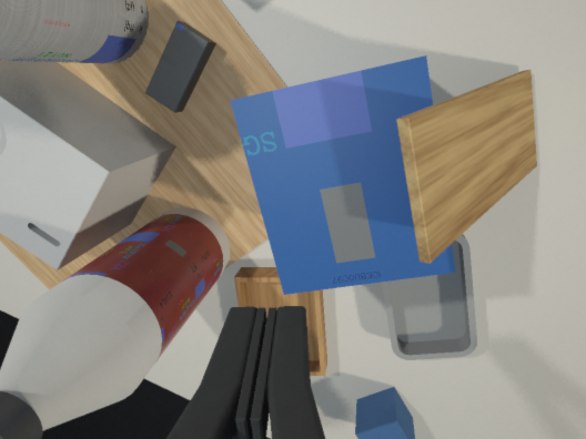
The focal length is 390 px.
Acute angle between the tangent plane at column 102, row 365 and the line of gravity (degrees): 30
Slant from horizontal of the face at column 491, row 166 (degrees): 53
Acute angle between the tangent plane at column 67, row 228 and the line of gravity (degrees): 90
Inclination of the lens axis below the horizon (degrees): 66
